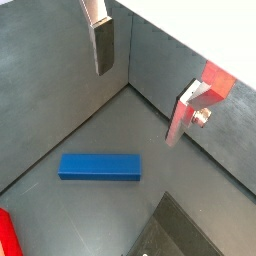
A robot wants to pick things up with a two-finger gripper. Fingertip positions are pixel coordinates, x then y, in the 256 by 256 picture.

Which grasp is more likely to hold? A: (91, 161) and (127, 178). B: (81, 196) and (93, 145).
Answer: B

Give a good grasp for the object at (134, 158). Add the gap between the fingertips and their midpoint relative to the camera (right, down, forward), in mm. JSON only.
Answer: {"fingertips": [[99, 187], [102, 153]], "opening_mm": 54, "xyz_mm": [-46, 58, 300]}

